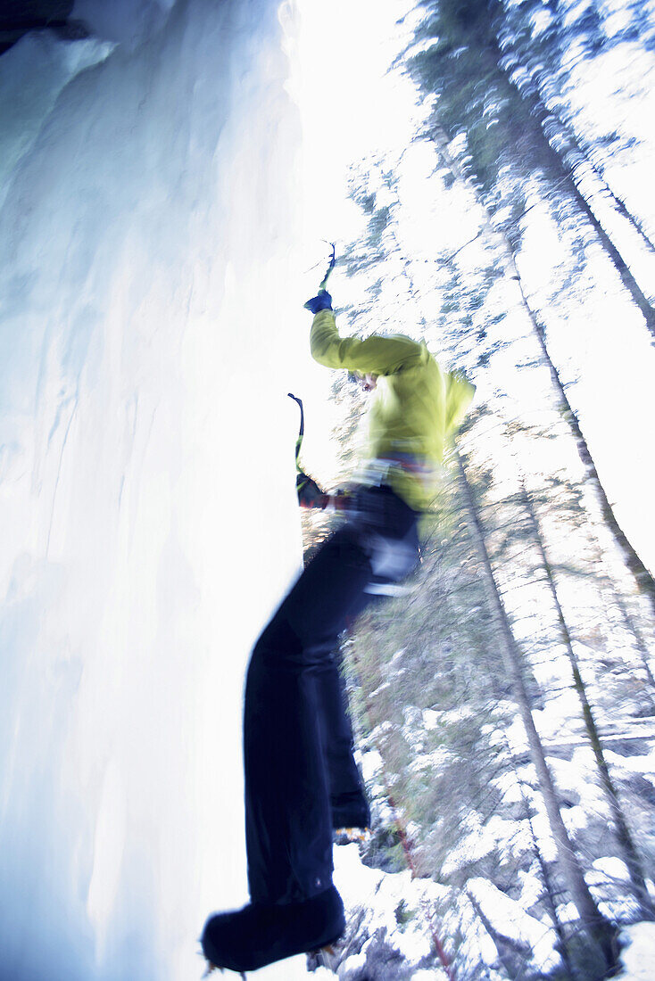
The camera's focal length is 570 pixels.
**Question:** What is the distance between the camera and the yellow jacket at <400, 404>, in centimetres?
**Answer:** About 151.0 cm

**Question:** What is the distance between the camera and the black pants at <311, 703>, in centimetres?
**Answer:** About 130.1 cm

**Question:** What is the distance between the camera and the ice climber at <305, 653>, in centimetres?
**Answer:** About 129.5 cm

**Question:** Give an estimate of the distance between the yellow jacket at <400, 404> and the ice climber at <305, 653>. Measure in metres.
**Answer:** About 0.676 m

